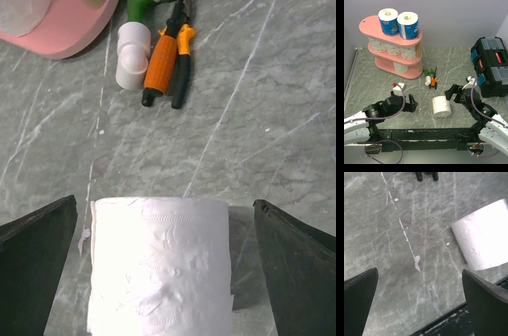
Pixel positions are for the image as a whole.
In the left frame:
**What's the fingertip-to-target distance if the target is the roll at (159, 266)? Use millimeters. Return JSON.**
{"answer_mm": 72}

